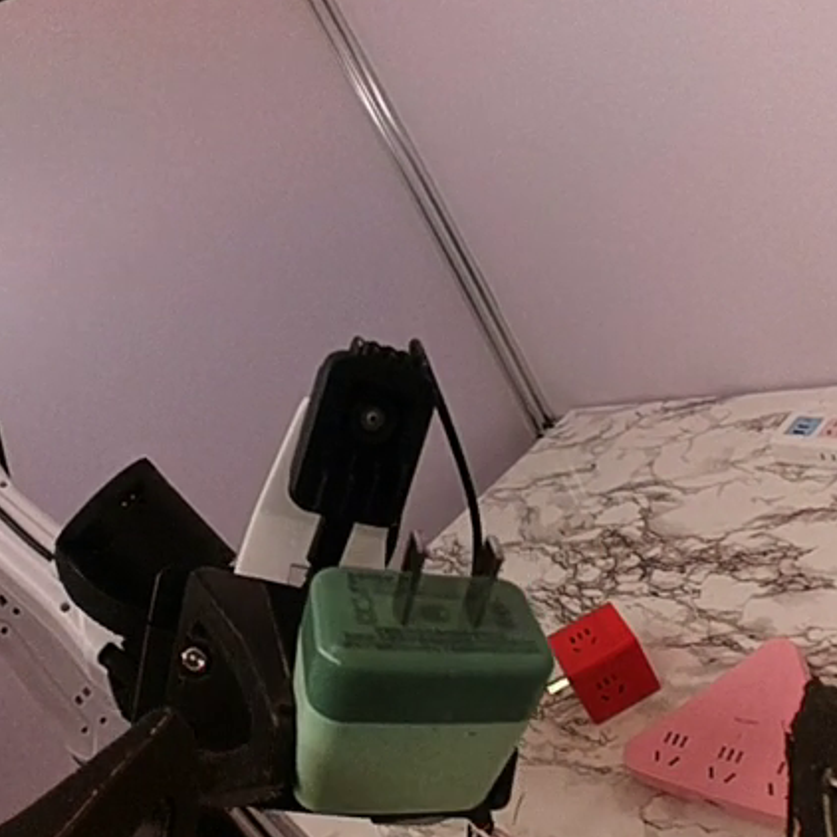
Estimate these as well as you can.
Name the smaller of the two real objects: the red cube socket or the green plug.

The green plug.

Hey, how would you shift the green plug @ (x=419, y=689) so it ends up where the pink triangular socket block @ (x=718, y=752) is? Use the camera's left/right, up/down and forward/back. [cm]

Right 15.5 cm, down 16.6 cm and forward 26.1 cm.

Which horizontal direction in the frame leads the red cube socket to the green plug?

Left.

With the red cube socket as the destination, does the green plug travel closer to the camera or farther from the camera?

Farther.

